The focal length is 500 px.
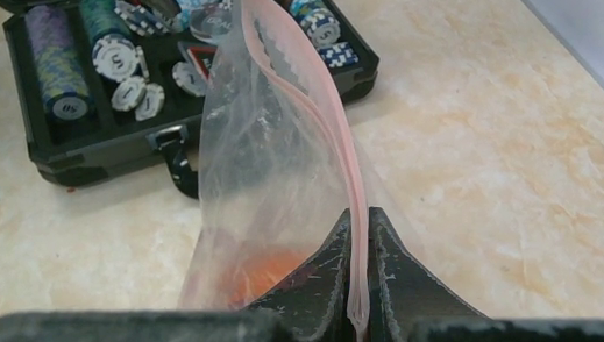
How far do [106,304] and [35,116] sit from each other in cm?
18.0

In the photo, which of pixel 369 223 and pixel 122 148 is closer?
pixel 369 223

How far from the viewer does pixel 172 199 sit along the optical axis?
48.4 cm

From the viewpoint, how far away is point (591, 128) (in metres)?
0.548

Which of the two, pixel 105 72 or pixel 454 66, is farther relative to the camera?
pixel 454 66

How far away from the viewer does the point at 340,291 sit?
9.0 cm

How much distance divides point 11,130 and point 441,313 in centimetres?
54.8

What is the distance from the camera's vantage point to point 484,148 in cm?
52.7

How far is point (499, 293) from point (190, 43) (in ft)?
1.254

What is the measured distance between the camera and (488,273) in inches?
17.25

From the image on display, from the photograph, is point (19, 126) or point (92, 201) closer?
point (92, 201)

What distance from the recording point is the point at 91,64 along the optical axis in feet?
1.674

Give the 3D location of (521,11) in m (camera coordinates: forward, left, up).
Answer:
(0.685, -0.319, 0.233)

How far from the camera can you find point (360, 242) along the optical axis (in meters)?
0.115

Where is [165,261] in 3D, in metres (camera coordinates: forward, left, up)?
(0.447, 0.112, -0.075)

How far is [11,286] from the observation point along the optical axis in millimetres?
433

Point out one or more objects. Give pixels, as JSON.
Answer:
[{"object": "pinkish zipper", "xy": [333, 114]}]

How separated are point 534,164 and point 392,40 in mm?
240
